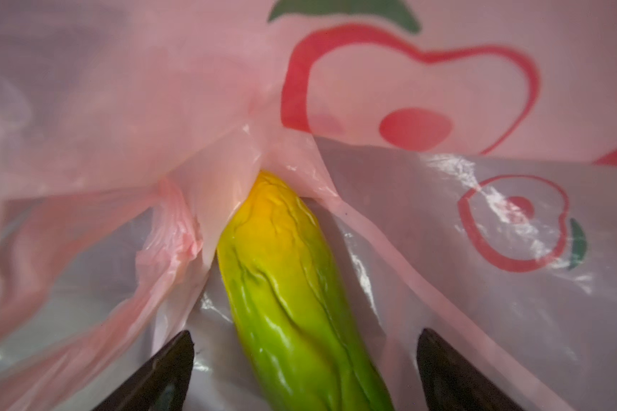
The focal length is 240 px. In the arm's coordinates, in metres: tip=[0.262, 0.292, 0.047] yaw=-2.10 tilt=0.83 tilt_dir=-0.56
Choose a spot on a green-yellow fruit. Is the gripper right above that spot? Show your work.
Green-yellow fruit: pixel (288, 283)
Spot straight below the gripper: (299, 346)
Gap right in the picture ≈ -0.004 m
Gap up in the picture ≈ 0.023 m
Picture right, in the arm's axes = (cos(yaw), sin(yaw)) = (cos(-2.10), sin(-2.10)) = (-0.505, -0.863)
Picture up, in the arm's axes = (-sin(yaw), cos(yaw)) = (0.863, -0.505)
Move = gap right × picture right + gap up × picture up = -0.004 × (-0.505, -0.863) + 0.023 × (0.863, -0.505) = (0.022, -0.008) m
New position = tip + move = (0.262, 0.292) + (0.022, -0.008) = (0.284, 0.284) m
Length of the move = √(0.022² + (-0.008)²) = 0.023 m
Lined up (within 0.02 m)? 0.023 ≥ 0.02, so no
